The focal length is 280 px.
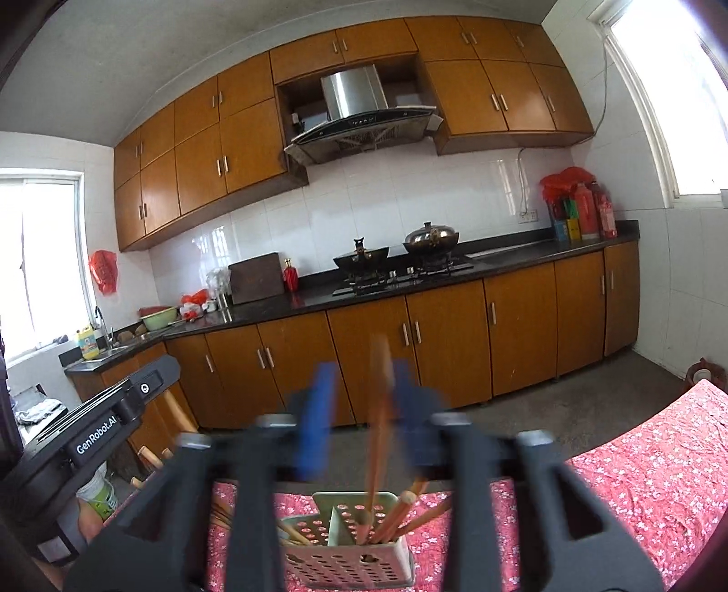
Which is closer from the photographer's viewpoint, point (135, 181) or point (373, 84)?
point (373, 84)

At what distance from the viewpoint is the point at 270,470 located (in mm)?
64

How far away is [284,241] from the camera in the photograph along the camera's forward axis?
6.179ft

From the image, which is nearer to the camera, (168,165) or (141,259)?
(168,165)

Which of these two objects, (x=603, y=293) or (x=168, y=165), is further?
(x=168, y=165)

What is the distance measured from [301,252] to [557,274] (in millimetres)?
1589

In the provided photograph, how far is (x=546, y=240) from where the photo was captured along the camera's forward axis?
1632 millimetres

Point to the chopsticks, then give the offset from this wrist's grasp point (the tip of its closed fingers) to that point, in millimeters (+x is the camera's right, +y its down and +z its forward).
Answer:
(401, 513), offset (16, 65, -28)

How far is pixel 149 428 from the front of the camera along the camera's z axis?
3.775 ft

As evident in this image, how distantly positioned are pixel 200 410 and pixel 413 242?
5.736 ft

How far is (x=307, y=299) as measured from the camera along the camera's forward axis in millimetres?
1516

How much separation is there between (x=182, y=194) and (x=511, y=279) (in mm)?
2039

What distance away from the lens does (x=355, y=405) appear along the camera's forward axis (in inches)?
56.33

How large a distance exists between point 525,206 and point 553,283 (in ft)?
2.497

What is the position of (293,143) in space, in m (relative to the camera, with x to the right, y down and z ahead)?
(-0.379, -0.821, 1.326)

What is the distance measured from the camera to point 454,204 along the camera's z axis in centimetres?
173.1

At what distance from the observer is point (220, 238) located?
1.934 m

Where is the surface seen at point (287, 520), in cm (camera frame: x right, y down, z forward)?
(-8.1, 23.9, 22.1)

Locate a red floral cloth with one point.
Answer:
(637, 477)
